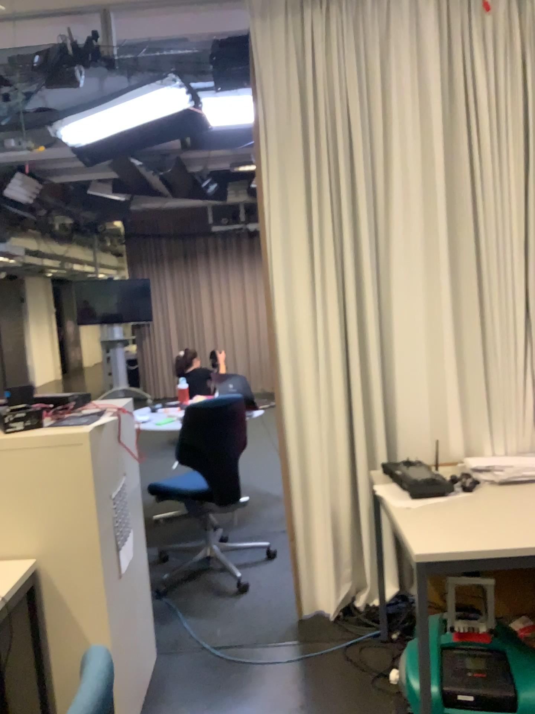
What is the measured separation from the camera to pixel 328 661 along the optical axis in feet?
7.95

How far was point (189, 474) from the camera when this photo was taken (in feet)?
10.5

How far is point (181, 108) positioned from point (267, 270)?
8.19 feet

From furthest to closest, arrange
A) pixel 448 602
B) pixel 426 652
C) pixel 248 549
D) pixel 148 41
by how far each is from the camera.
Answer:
1. pixel 248 549
2. pixel 148 41
3. pixel 448 602
4. pixel 426 652

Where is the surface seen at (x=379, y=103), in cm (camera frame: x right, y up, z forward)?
(47, 106, 253)

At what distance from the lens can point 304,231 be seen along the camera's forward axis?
2.58 m

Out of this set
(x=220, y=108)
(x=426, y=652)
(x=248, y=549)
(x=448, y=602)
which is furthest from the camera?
(x=220, y=108)

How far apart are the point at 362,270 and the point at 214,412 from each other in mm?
1046

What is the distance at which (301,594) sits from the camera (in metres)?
2.81

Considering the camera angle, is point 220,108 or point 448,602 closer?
point 448,602

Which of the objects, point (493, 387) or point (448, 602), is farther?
point (493, 387)

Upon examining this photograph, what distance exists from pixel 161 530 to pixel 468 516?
7.56 feet

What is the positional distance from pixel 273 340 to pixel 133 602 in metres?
1.18

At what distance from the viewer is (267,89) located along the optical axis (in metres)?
2.51

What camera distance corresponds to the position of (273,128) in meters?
2.53

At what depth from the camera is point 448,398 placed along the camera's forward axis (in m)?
2.69

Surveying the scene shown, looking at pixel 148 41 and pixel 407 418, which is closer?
pixel 407 418

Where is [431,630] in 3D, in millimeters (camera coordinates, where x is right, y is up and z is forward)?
(503, -848, 1841)

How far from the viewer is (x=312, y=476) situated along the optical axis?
2.70 m

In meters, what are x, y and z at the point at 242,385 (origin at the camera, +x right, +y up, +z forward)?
(-0.15, -0.17, 3.48)

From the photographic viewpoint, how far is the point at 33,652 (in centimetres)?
192

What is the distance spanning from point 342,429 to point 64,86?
2.03m

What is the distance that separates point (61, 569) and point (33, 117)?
2033 mm
